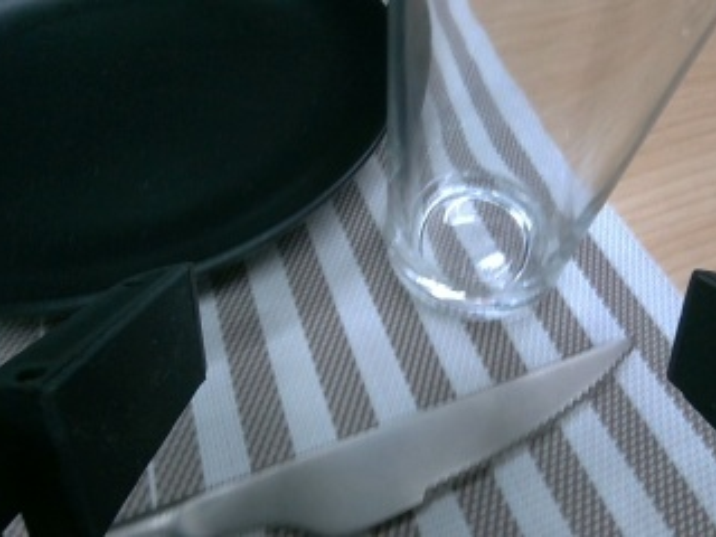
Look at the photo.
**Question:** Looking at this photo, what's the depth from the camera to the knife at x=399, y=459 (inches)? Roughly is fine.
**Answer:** 5 in

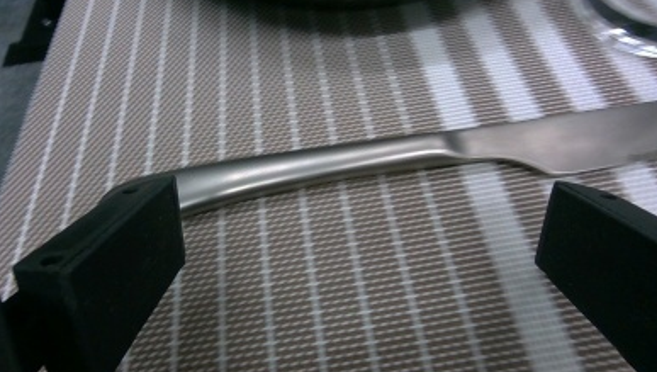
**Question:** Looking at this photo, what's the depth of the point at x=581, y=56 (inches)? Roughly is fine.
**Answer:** 5 in

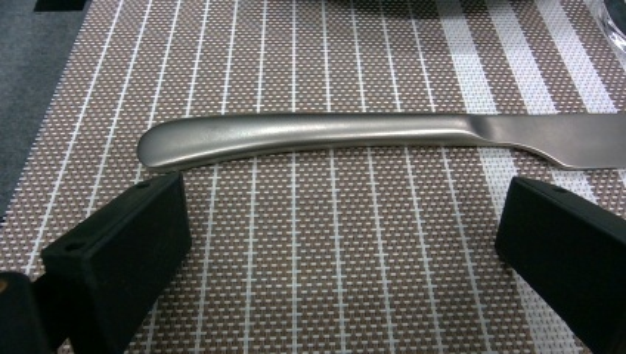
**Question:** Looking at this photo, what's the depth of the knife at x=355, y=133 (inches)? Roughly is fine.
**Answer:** 4 in

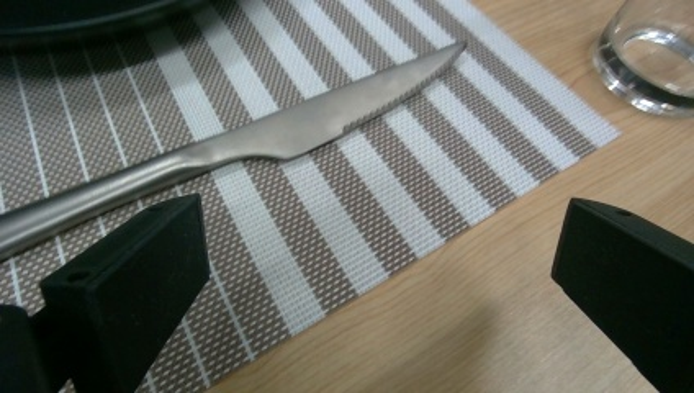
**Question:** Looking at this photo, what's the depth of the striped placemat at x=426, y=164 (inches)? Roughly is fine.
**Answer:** 5 in

